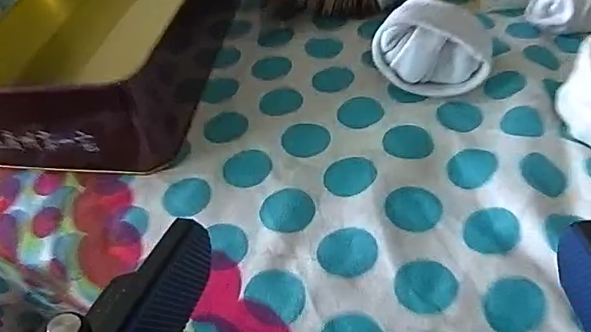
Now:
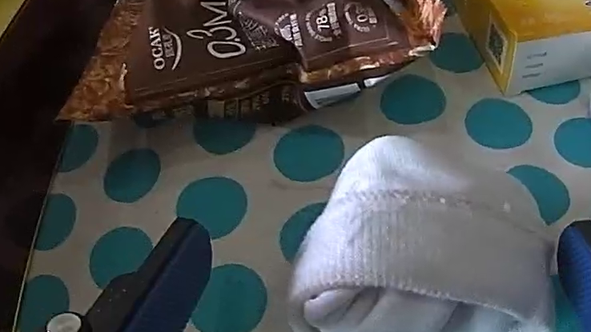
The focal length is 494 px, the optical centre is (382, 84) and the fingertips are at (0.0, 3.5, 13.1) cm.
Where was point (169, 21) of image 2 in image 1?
out of view
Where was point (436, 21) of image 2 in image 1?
out of view
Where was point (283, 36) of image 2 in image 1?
out of view
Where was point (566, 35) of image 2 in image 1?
out of view
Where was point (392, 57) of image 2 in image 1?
out of view
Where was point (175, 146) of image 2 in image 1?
[302, 26]
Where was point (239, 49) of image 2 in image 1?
out of view
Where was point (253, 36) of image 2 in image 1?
out of view
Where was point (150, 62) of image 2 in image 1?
out of view
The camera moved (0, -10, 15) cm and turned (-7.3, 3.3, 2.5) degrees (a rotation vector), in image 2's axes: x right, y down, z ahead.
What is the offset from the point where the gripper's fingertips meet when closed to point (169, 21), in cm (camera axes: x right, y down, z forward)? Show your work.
Same point in image 1: out of view, so can't triangulate
Estimated depth ~ 15.9 cm
Right of the camera ~ -7.4 cm
Down from the camera ~ -2.2 cm
From the fingertips = (right, down, depth) - fingertips = (-7.4, -2.2, 15.9) - (0.0, 3.5, 13.1) = (-7.4, -5.7, 2.8) cm
Between the fingers? no
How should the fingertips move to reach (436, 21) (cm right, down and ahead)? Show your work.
Same point in image 1: out of view, so can't triangulate
Estimated depth ~ 14.5 cm
Right of the camera = (x - centre x) * depth / focal length = (436 - 382) * 14.5 / 494 = 1.6 cm
Down from the camera = (y - centre y) * depth / focal length = (21 - 84) * 14.5 / 494 = -1.8 cm
From the fingertips = (right, down, depth) - fingertips = (1.6, -1.8, 14.5) - (0.0, 3.5, 13.1) = (1.6, -5.3, 1.4) cm
Between the fingers? no
